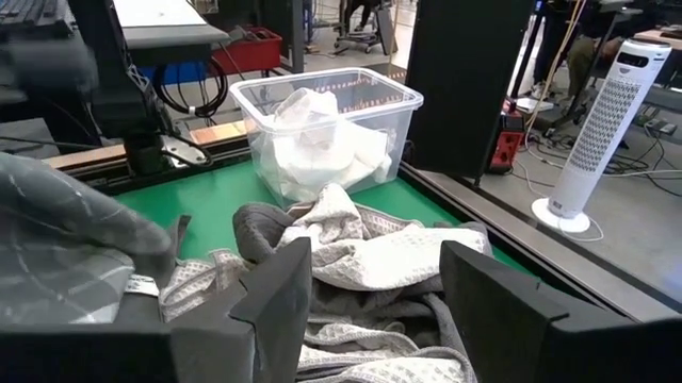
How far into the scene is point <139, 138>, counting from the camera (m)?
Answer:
0.53
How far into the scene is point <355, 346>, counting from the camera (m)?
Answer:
0.26
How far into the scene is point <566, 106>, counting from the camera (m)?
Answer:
3.01
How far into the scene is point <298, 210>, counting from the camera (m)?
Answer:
0.37
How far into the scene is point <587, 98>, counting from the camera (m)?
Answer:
2.94
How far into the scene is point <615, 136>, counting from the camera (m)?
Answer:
1.60
